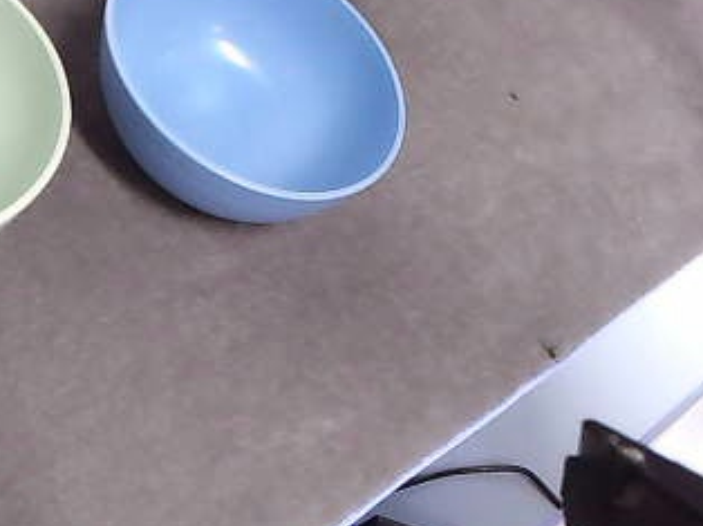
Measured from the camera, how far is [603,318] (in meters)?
0.534

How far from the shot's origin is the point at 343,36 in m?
0.476

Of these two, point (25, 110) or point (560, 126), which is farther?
point (560, 126)

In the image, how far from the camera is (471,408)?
45.8 cm

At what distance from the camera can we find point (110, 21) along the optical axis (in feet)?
1.278

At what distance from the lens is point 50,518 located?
1.102 feet

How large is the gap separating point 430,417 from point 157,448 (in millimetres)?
128

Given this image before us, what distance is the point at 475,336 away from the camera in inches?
19.00

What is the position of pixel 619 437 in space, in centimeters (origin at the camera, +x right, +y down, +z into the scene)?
(2.7, 1.8, 10.9)

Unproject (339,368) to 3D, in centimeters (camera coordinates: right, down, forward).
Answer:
(-0.5, 4.5, 43.3)

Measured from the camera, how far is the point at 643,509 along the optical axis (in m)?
0.101

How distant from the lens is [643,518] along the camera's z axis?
10.1 cm

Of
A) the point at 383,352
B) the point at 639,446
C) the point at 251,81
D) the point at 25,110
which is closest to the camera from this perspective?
the point at 639,446

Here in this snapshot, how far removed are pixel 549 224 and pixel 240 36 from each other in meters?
0.193

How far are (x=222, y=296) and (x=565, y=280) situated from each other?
19.7 cm

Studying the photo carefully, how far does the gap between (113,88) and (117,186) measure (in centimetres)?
4.9

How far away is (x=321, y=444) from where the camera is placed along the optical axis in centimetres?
40.8

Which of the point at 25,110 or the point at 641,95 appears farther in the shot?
the point at 641,95

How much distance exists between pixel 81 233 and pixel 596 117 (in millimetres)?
347

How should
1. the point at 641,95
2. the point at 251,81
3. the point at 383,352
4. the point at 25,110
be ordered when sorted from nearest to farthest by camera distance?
1. the point at 25,110
2. the point at 383,352
3. the point at 251,81
4. the point at 641,95

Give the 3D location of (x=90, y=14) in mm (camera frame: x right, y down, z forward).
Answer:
(-122, -117, 467)

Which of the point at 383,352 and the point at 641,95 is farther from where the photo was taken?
the point at 641,95

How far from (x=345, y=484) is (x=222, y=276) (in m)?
0.099
